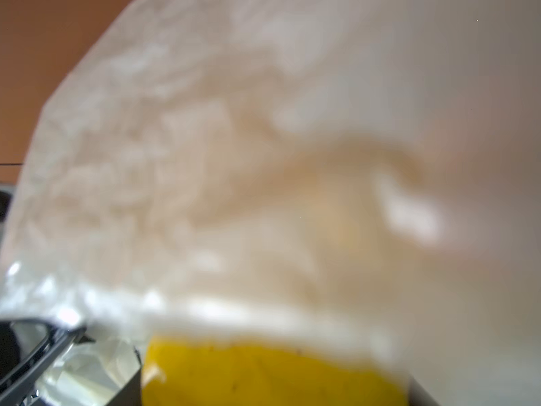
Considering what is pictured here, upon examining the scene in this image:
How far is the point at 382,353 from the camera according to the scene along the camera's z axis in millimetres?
139

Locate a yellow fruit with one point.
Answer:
(267,376)

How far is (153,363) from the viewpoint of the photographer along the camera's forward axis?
0.208ft

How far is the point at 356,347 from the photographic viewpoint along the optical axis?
0.078 meters

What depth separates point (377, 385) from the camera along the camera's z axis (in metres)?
0.060

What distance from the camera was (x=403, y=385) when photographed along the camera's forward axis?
0.202 ft
